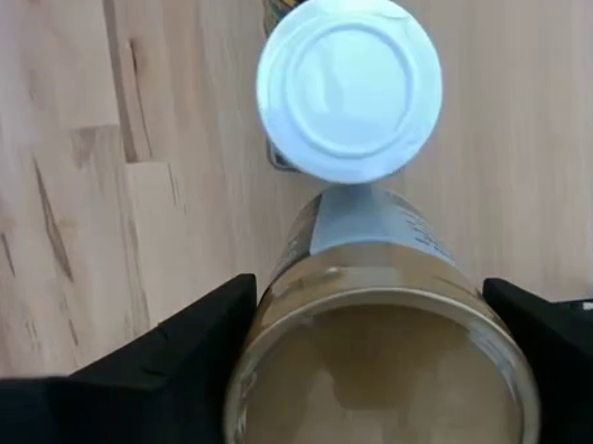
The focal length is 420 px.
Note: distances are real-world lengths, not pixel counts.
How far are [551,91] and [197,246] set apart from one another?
0.918 feet

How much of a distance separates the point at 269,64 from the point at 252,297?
54mm

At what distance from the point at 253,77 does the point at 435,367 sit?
311 millimetres

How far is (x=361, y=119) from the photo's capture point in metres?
0.10

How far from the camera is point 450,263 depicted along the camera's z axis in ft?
0.30

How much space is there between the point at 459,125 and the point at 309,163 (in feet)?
0.44

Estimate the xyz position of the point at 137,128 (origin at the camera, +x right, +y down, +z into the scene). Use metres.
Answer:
(-0.126, -0.075, 0.350)

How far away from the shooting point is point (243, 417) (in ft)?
0.26

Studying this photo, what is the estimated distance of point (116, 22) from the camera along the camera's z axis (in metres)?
0.34

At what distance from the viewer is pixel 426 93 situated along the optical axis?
10.1 centimetres

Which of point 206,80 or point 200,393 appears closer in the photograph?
point 200,393

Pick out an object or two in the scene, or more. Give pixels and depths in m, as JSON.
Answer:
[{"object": "white-lidded jar", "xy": [349, 86], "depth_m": 0.100}]

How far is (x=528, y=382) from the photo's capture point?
2.80 inches

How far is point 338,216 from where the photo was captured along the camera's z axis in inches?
4.66

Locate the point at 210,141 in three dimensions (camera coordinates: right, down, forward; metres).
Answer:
(-0.069, -0.066, 0.351)

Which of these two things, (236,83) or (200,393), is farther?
(236,83)

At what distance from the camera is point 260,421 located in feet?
0.26
